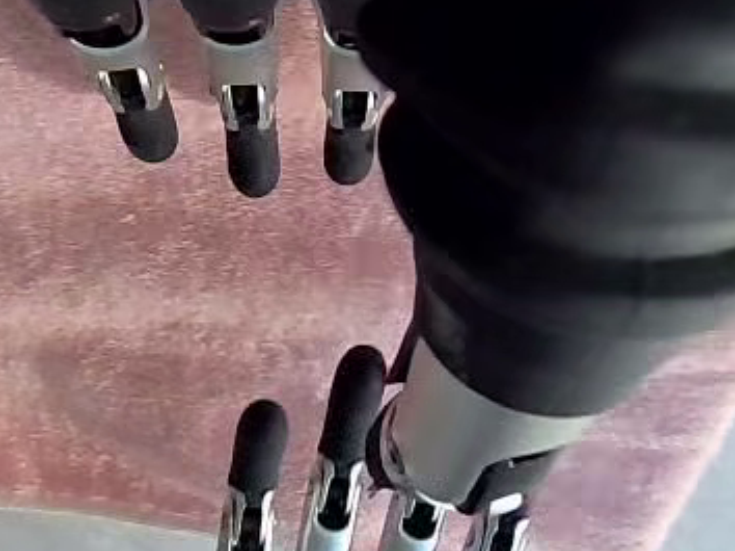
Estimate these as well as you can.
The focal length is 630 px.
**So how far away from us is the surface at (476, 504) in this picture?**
The depth is 12.9 cm.

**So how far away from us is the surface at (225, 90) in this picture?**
The depth is 18.1 cm.

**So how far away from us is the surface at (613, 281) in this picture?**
The depth is 6.6 cm.

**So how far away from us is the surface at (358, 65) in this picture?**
The depth is 14.4 cm.

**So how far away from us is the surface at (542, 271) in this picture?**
The depth is 6.7 cm.

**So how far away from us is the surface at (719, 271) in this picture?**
The depth is 6.6 cm.

